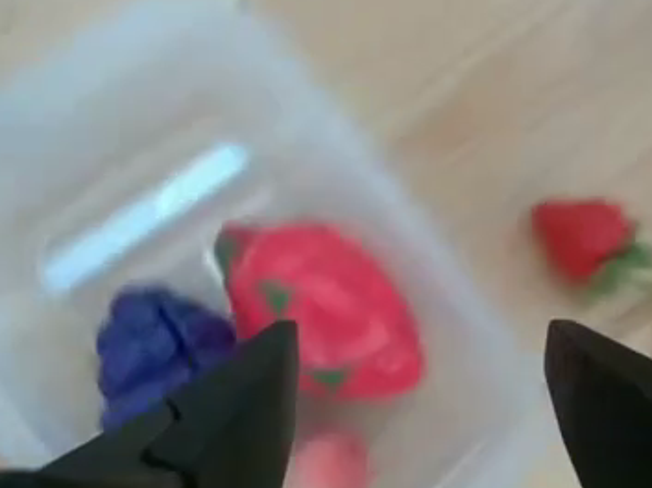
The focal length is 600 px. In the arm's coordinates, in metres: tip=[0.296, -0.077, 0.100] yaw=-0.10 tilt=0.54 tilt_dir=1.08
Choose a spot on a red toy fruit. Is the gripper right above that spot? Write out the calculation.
Red toy fruit: pixel (305, 278)
Where the gripper would land: (361, 345)
Offset right in the image ≈ -0.016 m
Offset up in the image ≈ 0.019 m
Image right, in the arm's axes = (cos(yaw), sin(yaw)) = (cos(-0.10), sin(-0.10)) = (0.995, -0.100)
Image up, in the arm's axes = (-sin(yaw), cos(yaw)) = (0.100, 0.995)
Move = offset right · image right + offset up · image up = -0.016 · (0.995, -0.100) + 0.019 · (0.100, 0.995) = (-0.014, 0.021) m
New position = tip + move = (0.296, -0.077) + (-0.014, 0.021) = (0.282, -0.056) m
Length of the move = √((-0.014)² + 0.021²) = 0.025 m
Lined up (within 0.02 m)? 0.025 ≥ 0.02, so no
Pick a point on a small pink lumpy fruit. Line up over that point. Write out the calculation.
Small pink lumpy fruit: pixel (326, 485)
Where the gripper would land: (361, 345)
Offset right in the image ≈ -0.007 m
Offset up in the image ≈ -0.042 m
Image right, in the arm's axes = (cos(yaw), sin(yaw)) = (cos(-0.10), sin(-0.10)) = (0.995, -0.100)
Image up, in the arm's axes = (-sin(yaw), cos(yaw)) = (0.100, 0.995)
Move = offset right · image right + offset up · image up = -0.007 · (0.995, -0.100) + (-0.042) · (0.100, 0.995) = (-0.011, -0.041) m
New position = tip + move = (0.296, -0.077) + (-0.011, -0.041) = (0.285, -0.118) m
Length of the move = √((-0.011)² + (-0.041)²) = 0.042 m
Lined up to begin with (within 0.02 m)? 0.042 ≥ 0.02, so no
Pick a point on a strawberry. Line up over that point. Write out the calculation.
Strawberry: pixel (584, 230)
Where the gripper would land: (361, 345)
Offset right in the image ≈ 0.086 m
Offset up in the image ≈ 0.040 m
Image right, in the arm's axes = (cos(yaw), sin(yaw)) = (cos(-0.10), sin(-0.10)) = (0.995, -0.100)
Image up, in the arm's axes = (-sin(yaw), cos(yaw)) = (0.100, 0.995)
Move = offset right · image right + offset up · image up = 0.086 · (0.995, -0.100) + 0.040 · (0.100, 0.995) = (0.090, 0.031) m
New position = tip + move = (0.296, -0.077) + (0.090, 0.031) = (0.386, -0.046) m
Length of the move = √(0.090² + 0.031²) = 0.095 m
Lined up to begin with (within 0.02 m)? 0.095 ≥ 0.02, so no
